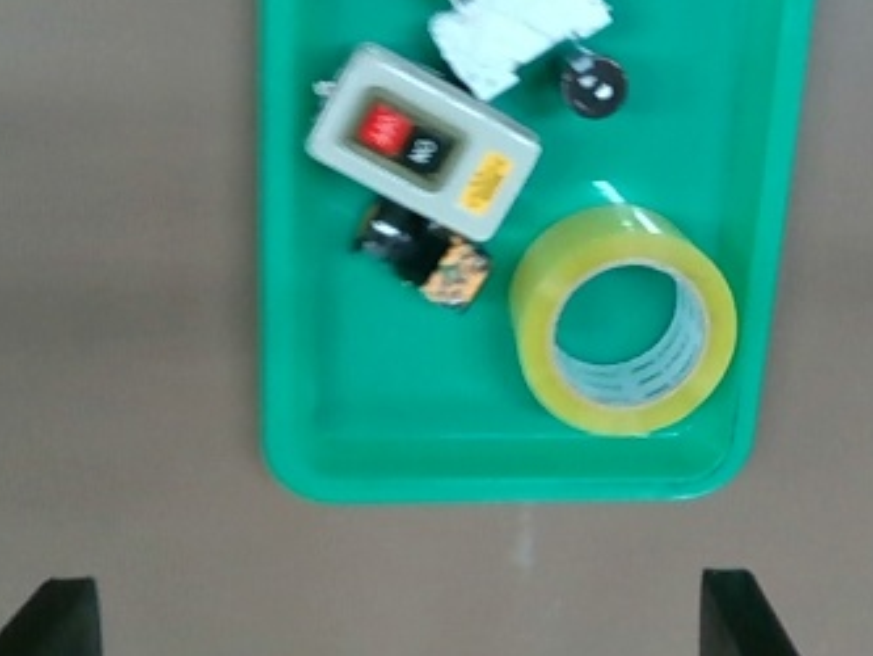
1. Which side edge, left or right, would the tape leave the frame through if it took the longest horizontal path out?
left
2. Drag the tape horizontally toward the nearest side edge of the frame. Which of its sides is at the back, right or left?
left
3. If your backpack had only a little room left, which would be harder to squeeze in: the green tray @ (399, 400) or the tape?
the green tray
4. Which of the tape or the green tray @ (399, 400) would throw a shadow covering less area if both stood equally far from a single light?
the tape
